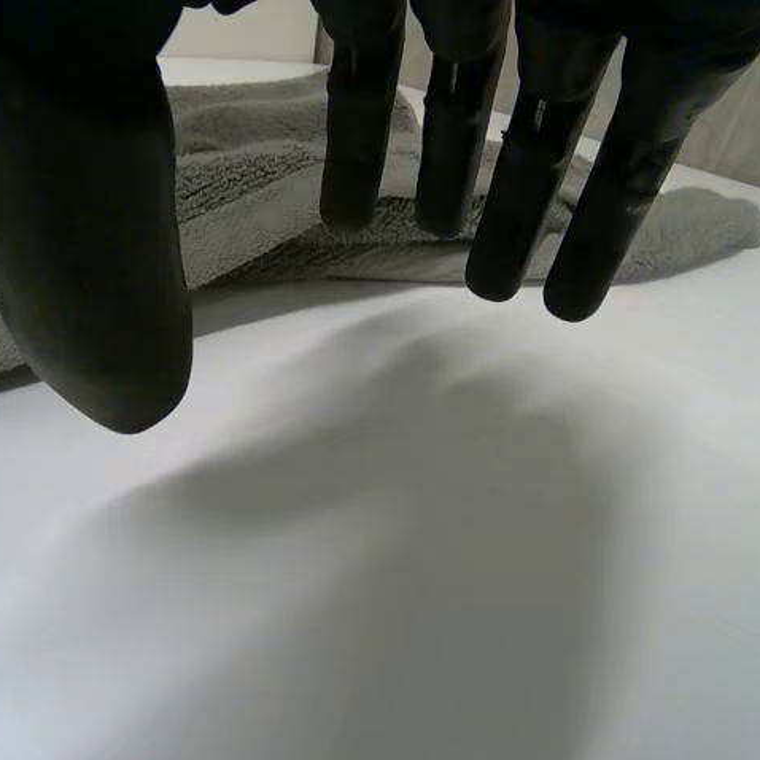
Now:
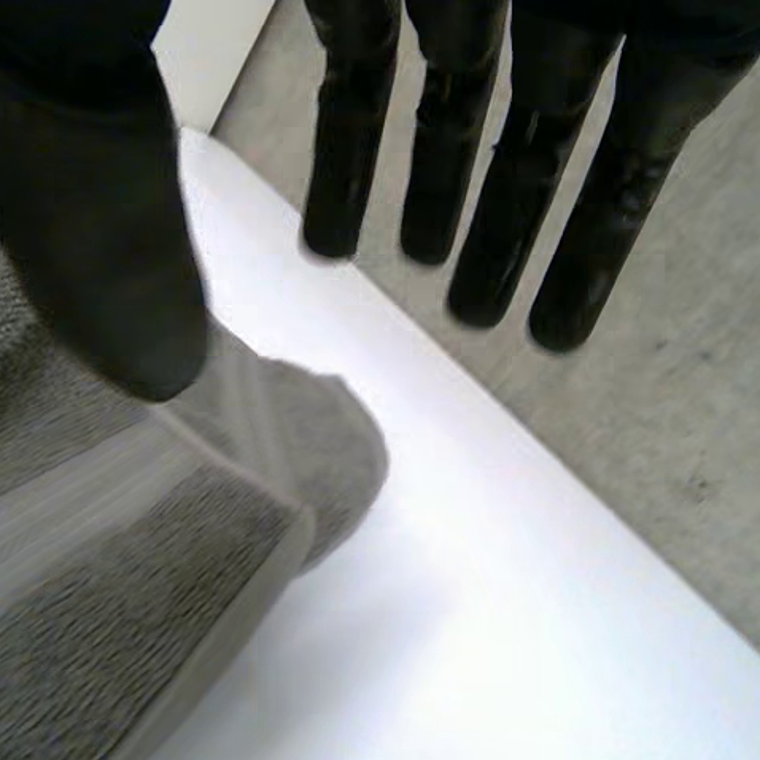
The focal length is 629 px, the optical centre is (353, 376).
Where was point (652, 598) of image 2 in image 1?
out of view
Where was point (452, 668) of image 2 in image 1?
out of view
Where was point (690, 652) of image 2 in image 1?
out of view
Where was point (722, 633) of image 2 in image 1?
out of view
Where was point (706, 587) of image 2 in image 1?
out of view
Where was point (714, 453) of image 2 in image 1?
out of view
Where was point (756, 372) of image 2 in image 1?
out of view
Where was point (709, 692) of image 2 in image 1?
out of view
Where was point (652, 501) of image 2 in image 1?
out of view
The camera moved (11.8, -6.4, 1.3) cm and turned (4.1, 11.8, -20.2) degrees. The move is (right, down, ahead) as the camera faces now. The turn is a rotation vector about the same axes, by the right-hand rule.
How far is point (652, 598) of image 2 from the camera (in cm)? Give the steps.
Match in image 1: out of view, so can't triangulate
Depth by eye ≈ 50.6 cm
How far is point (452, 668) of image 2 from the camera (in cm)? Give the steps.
Match in image 1: out of view, so can't triangulate
Depth by eye ≈ 30.5 cm
